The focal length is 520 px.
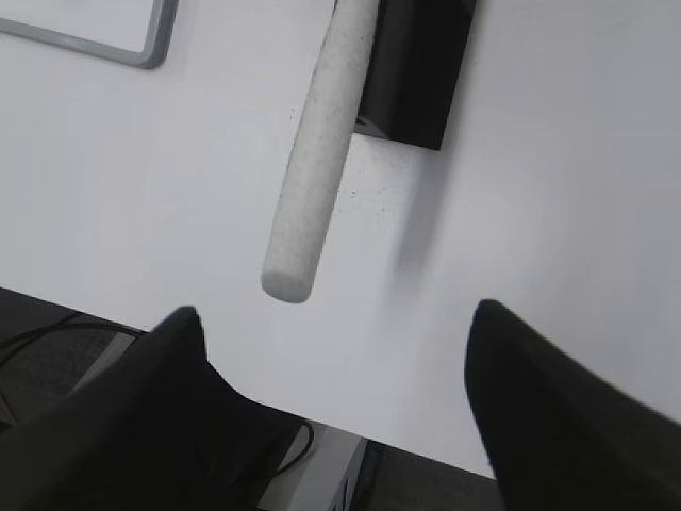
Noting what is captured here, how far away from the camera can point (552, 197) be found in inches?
11.86

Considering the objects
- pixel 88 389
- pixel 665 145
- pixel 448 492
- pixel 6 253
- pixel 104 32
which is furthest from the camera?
pixel 448 492

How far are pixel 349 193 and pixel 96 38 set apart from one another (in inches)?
7.36

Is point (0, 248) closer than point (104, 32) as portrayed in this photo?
No

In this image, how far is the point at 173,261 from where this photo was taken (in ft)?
1.133

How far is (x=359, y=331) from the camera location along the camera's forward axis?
1.082 feet

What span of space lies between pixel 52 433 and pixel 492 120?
0.915 feet

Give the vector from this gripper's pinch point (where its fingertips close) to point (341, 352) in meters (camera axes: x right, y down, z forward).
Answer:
(0.000, 0.049, 0.213)

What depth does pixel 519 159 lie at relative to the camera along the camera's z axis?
30.2 centimetres

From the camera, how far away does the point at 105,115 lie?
13.43 inches

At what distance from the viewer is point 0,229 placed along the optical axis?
36.4 cm

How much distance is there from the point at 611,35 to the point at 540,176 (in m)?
0.083

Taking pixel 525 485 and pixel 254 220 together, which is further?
pixel 254 220

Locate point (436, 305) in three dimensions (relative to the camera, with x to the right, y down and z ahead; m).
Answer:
(0.058, 0.042, 0.319)

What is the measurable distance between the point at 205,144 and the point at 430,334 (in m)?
0.185

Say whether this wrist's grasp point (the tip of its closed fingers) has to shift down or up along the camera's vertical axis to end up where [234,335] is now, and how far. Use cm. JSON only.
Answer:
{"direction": "down", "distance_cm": 4.0}

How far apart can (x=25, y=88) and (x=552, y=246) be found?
35.1 cm

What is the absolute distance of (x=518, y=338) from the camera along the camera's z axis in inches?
3.89

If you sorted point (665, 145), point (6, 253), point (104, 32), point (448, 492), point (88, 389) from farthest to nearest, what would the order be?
point (448, 492) → point (6, 253) → point (104, 32) → point (665, 145) → point (88, 389)

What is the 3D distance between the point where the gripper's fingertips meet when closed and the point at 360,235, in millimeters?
203

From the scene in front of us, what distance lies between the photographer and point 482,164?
1.003 feet

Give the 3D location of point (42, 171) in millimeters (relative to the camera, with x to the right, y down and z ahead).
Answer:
(-202, -43, 353)

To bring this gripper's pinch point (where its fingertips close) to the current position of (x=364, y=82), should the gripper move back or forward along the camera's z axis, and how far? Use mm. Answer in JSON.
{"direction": "forward", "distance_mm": 63}

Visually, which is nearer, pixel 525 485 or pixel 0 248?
pixel 525 485

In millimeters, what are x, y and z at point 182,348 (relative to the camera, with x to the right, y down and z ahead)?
(-32, 22, 105)

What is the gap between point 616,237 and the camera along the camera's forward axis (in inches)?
11.72

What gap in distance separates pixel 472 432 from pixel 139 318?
22.9 cm
